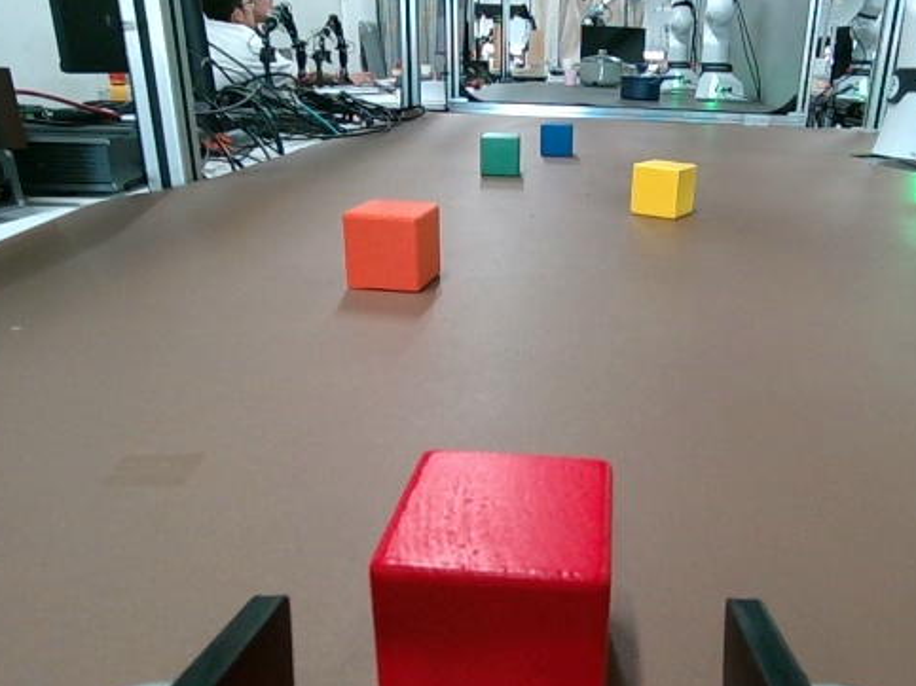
Between the red block at (488, 571) and the green cube at (501, 148), the one that lies farther from the camera is the green cube.
